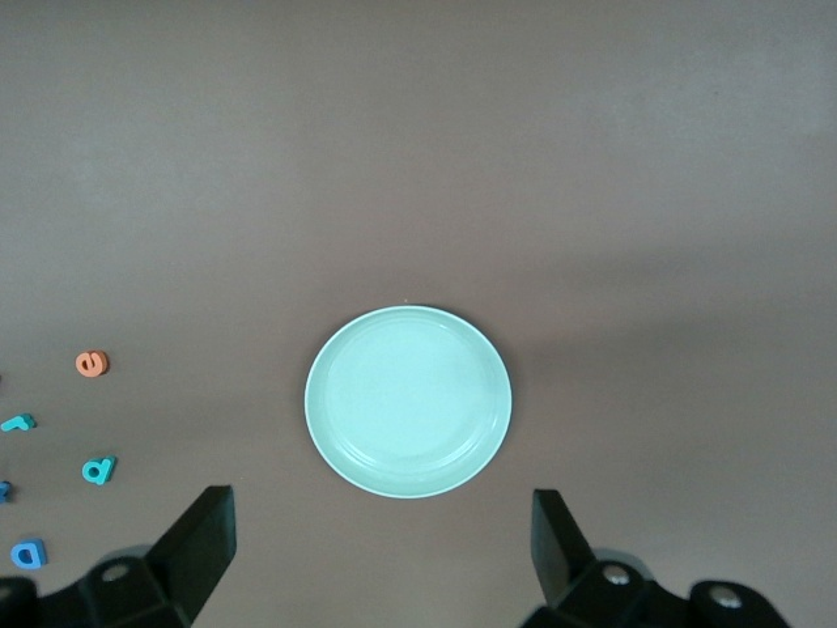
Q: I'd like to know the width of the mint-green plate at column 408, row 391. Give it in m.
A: Close to 0.20m.
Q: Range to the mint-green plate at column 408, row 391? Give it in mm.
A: Looks like 505mm.
